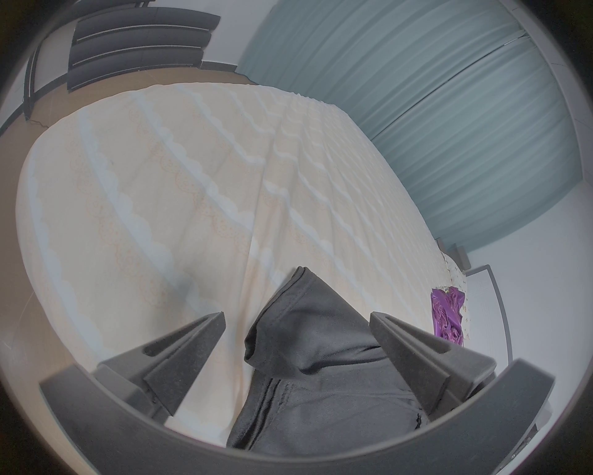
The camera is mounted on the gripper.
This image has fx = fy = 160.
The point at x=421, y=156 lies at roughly 42.6 inches from the camera.
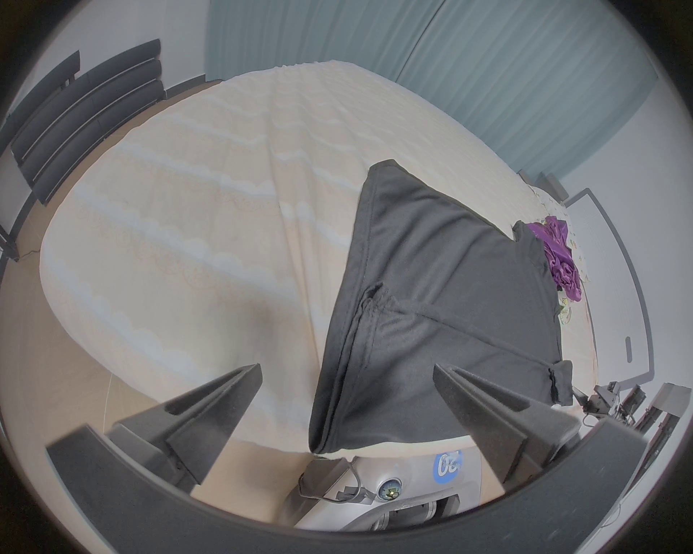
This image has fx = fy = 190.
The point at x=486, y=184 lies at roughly 16.8 inches from the camera.
